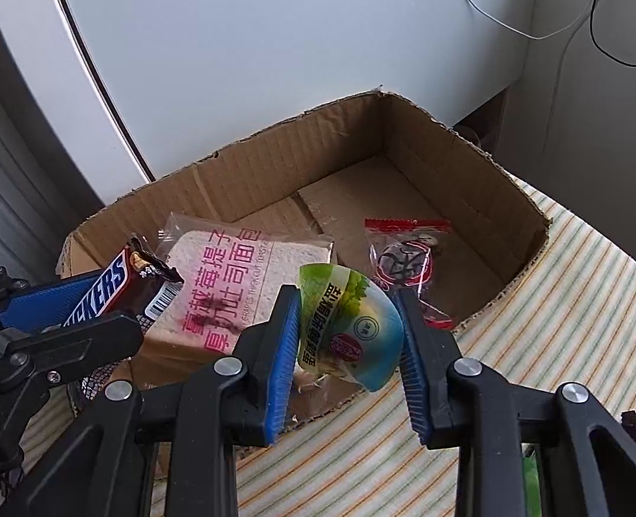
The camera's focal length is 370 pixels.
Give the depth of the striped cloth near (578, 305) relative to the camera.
around 19 cm
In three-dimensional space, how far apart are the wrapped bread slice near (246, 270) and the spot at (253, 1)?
around 18 cm
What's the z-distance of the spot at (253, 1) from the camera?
around 21 cm
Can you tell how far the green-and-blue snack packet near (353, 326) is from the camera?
around 10 cm
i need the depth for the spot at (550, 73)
around 47 cm
